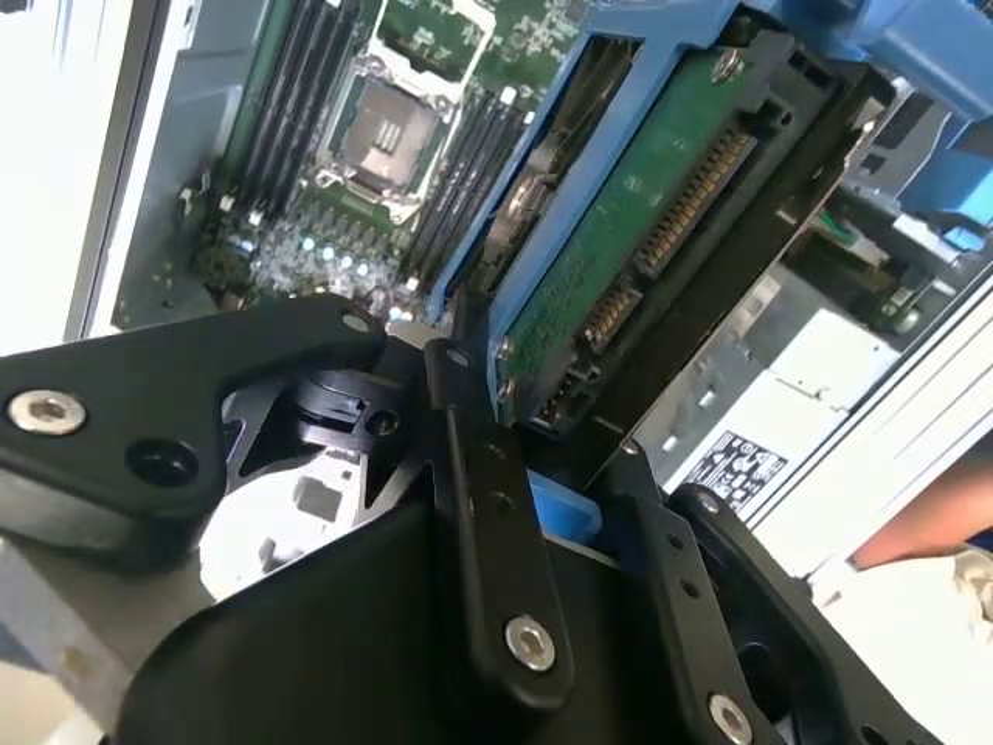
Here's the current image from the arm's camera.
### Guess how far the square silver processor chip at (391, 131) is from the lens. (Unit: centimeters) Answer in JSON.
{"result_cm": 40.8}

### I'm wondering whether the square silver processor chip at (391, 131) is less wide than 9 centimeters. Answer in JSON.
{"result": true}

